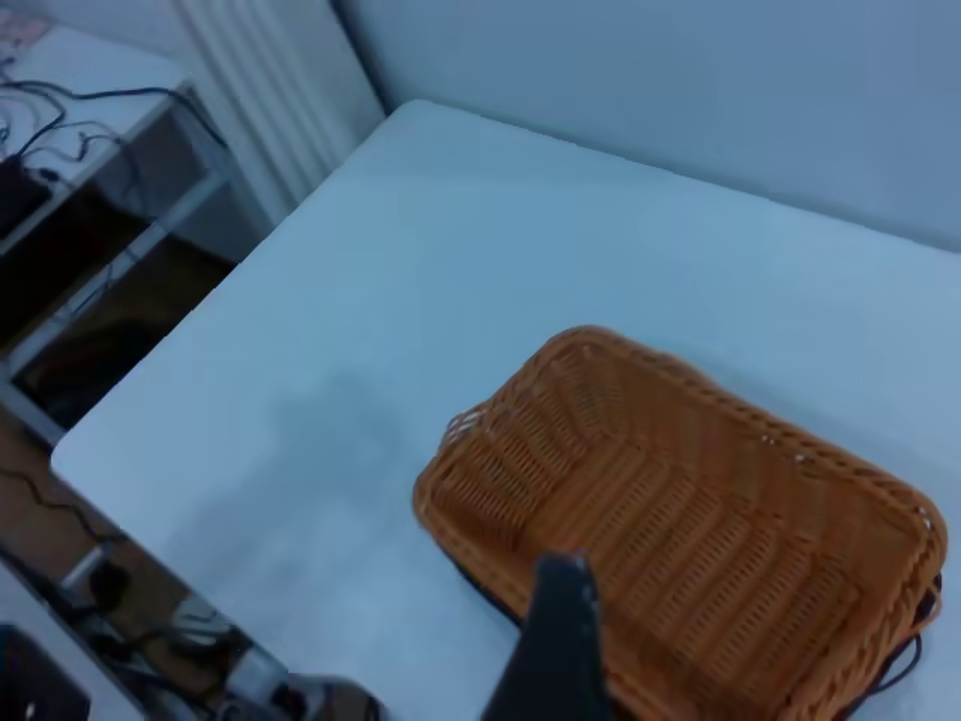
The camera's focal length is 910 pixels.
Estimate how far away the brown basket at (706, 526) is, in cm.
61.7
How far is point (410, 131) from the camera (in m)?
1.094
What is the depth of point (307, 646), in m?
0.730
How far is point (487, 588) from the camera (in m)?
0.599
